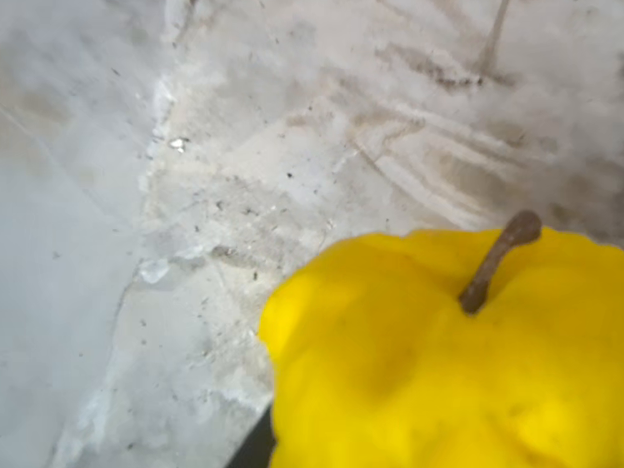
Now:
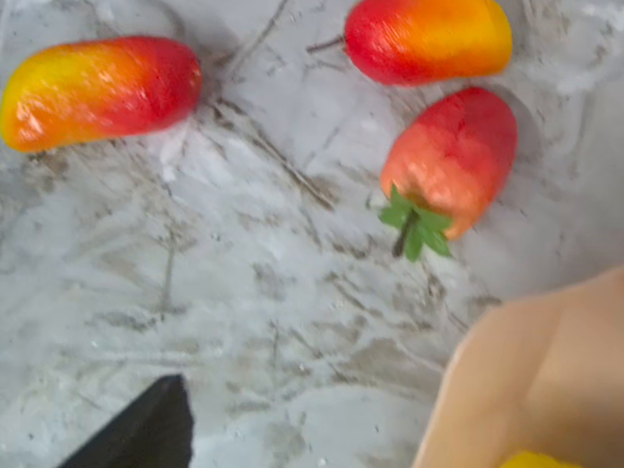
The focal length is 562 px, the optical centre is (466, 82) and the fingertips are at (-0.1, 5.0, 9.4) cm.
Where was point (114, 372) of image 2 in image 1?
[405, 133]
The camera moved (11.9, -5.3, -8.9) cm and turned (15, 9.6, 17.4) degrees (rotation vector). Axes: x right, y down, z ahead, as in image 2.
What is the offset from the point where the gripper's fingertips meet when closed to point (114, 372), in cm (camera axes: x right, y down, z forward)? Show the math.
In image 1: (405, 133)
Lens distortion: small
Corrected for the turn = (405, 133) rotated by (-15, -9.6, -17.4) degrees = (345, 324)
Disparity in x = 345 - 114 = 231 px
Pixels from centre = 345 - 466 = -121 px
Depth = (focal length * move right - pixels from centre * move ahead) / disparity = (562 * 11.9 - (-121) * (-8.9)) / 231 = (6687.8 - 1076.9) / 231 = 5610.9 / 231 = 24.3 cm
Right of the camera ~ -15.3 cm
Down from the camera ~ 11.8 cm
Offset = (right, down, depth) - fingertips = (-15.3, 11.8, 24.3) - (-0.1, 5.0, 9.4) = (-15.2, 6.8, 14.9) cm
Between the fingers? no
